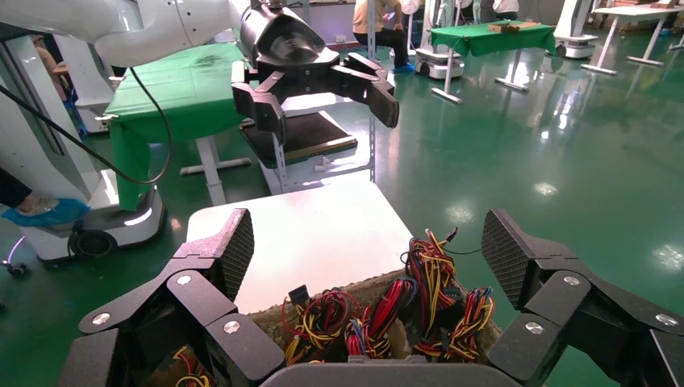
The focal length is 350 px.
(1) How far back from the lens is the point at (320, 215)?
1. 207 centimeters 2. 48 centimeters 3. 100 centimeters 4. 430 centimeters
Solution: 3
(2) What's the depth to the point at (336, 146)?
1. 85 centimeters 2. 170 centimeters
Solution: 2
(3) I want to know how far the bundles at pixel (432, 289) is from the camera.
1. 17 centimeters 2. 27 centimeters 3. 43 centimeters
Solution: 3
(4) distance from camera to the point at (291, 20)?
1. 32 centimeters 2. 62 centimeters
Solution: 1
